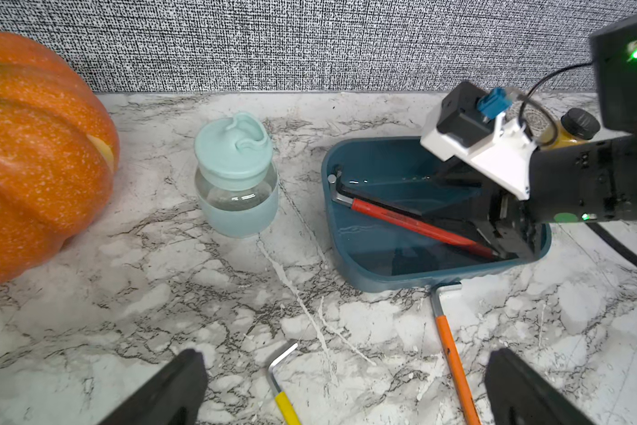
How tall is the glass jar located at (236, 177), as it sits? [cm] It's 10.9 centimeters tall.
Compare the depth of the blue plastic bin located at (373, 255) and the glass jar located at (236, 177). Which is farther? My answer is the blue plastic bin.
